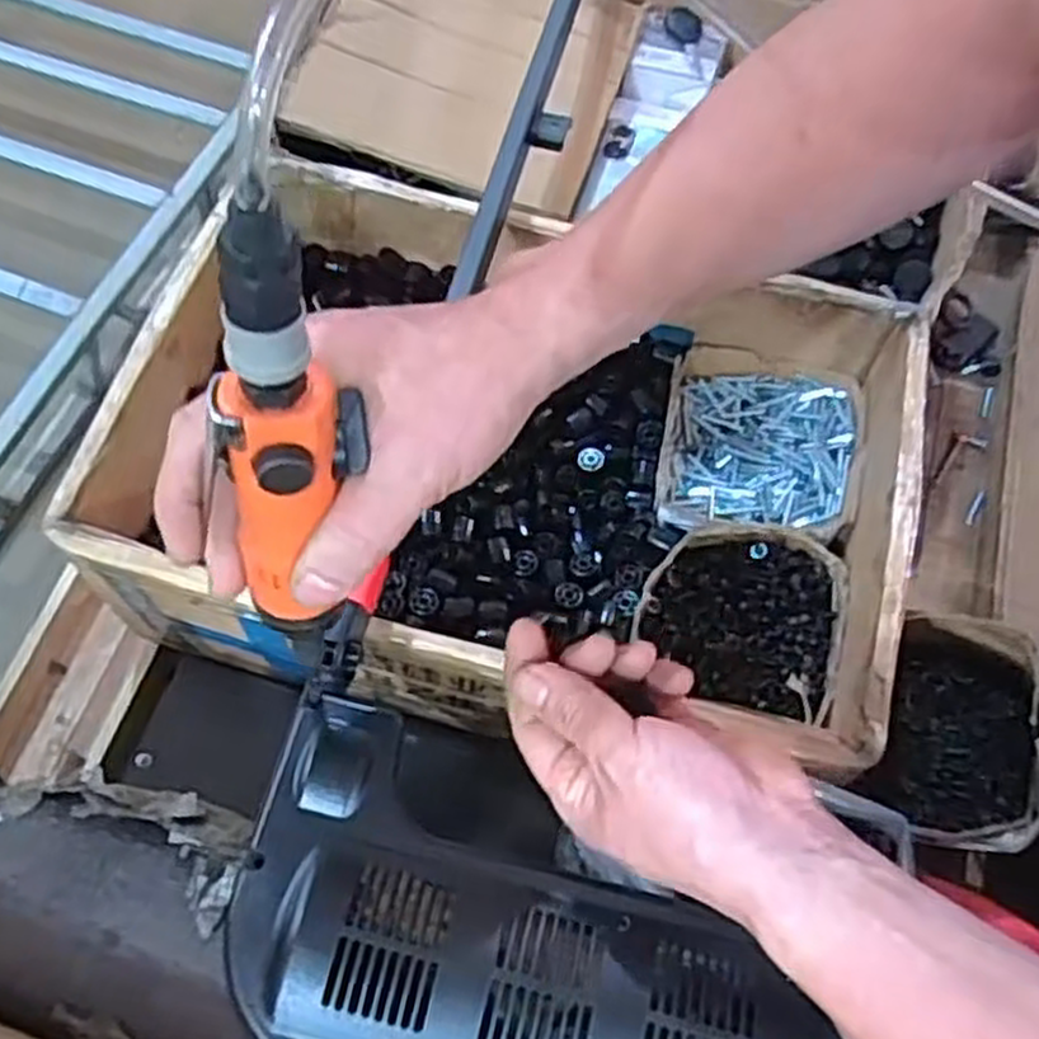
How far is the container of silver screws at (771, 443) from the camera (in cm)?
76.1
